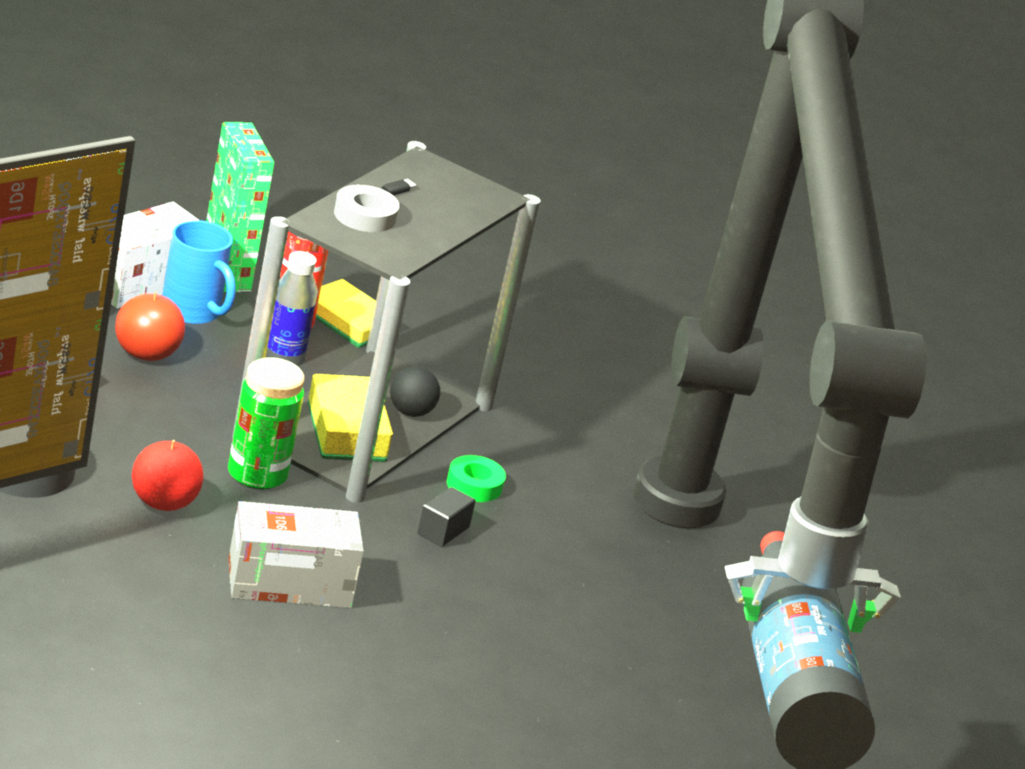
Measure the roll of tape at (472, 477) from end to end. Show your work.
Physical size ~ 6.0 cm
Edges: (450, 471), (503, 485)
Size in the image = sqrt((503 - 450)**2 + (485 - 471)**2) = 55 px
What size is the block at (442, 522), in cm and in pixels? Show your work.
Physical size ~ 6.4 cm
Edges: (432, 542), (459, 490)
Size in the image = sqrt((459 - 432)**2 + (542 - 490)**2) = 59 px
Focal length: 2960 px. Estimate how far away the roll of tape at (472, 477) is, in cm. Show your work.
Distance = focal length * physical size / size in the image = 2960 * 6.0 / 55 = 322.9 cm
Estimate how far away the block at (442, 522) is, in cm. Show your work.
Distance = focal length * physical size / size in the image = 2960 * 6.4 / 59 = 321.1 cm
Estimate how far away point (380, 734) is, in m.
2.857
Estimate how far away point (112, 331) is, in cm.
337.8
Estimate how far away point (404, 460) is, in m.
3.267
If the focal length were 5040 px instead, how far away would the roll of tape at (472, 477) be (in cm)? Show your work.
Distance = focal length * physical size / size in the image = 5040 * 6.0 / 55 = 549.8 cm
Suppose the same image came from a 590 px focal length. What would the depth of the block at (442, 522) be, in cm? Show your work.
Distance = focal length * physical size / size in the image = 590 * 6.4 / 59 = 64.0 cm
